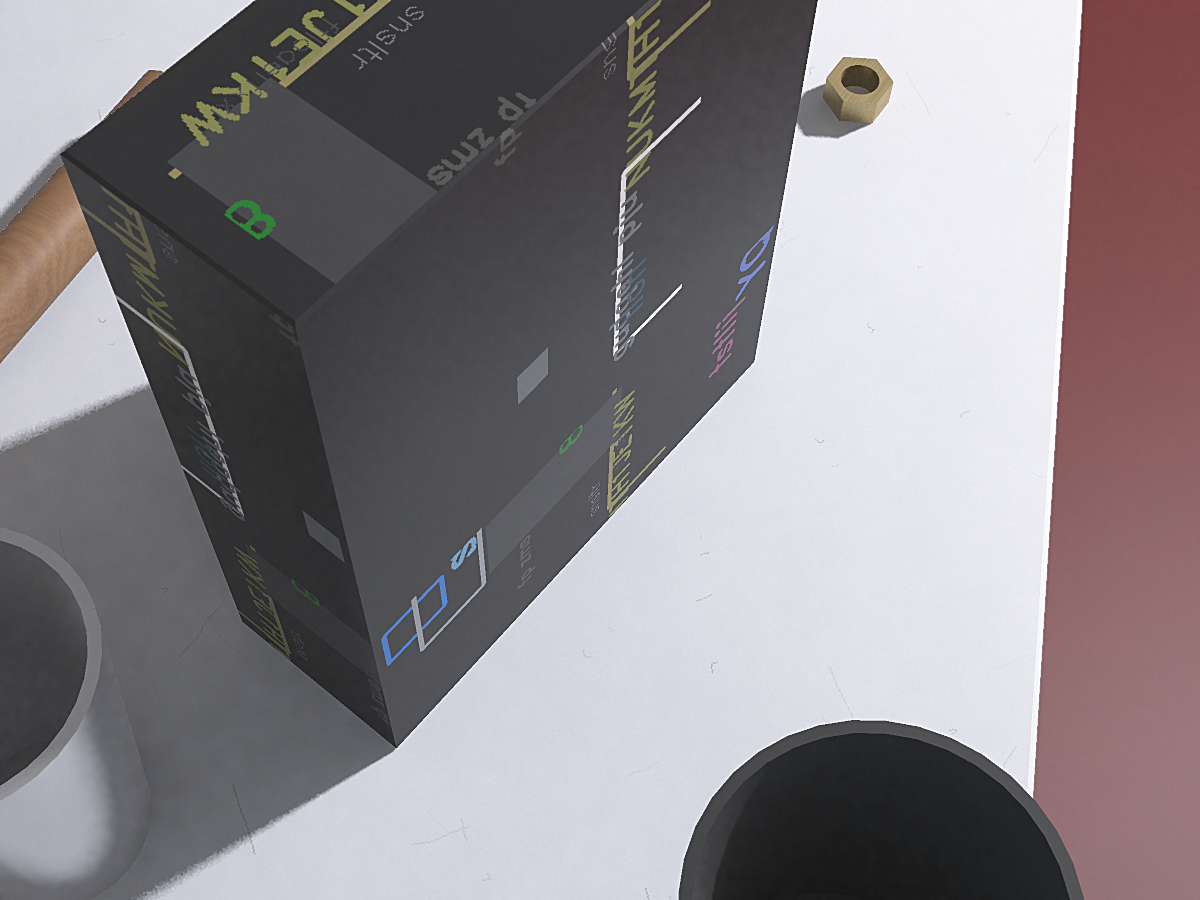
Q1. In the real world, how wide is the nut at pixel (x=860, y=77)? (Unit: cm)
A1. 2 cm

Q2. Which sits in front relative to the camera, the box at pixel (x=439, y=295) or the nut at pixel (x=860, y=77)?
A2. the box

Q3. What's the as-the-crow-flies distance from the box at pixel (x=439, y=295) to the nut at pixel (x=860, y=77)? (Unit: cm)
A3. 30 cm

